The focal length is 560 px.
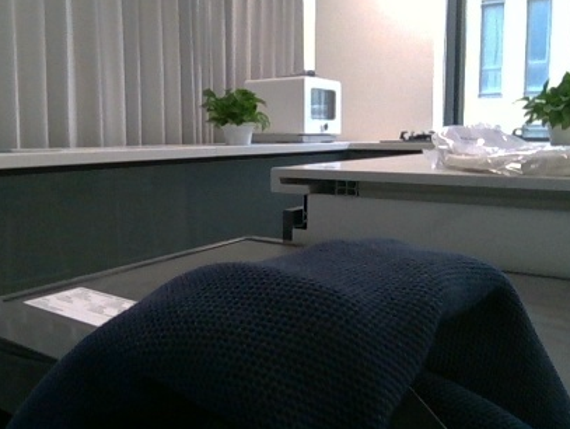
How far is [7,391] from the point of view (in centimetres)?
47.2

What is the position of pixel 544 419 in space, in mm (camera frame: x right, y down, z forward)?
(44, 35, 100)

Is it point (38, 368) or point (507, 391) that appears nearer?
point (507, 391)

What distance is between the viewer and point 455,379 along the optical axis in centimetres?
10.2

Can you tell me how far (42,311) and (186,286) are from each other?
21.49 inches

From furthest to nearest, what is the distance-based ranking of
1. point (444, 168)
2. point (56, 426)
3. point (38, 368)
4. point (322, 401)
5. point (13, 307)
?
point (444, 168), point (13, 307), point (38, 368), point (56, 426), point (322, 401)

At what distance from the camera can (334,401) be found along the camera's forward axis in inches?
2.50

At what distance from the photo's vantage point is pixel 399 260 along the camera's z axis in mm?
88

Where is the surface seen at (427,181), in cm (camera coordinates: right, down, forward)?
(21.8, -5.1, 87.4)

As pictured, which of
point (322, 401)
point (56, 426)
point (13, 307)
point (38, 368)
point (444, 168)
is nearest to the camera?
point (322, 401)

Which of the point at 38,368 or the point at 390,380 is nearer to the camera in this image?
the point at 390,380

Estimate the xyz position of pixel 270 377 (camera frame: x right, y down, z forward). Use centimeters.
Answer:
(-0.2, 1.9, 6.4)

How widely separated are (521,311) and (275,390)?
0.063 m

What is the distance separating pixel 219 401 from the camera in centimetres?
6.5

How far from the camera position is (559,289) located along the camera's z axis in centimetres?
72.1

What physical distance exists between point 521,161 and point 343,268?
831 mm

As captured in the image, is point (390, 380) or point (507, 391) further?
point (507, 391)

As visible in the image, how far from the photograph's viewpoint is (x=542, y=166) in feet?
2.702

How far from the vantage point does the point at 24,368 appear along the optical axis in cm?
46.0

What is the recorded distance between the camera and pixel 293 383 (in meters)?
0.064

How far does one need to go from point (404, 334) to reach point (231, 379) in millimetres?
22

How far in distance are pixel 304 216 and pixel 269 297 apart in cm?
93.0

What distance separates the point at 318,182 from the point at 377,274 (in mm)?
909
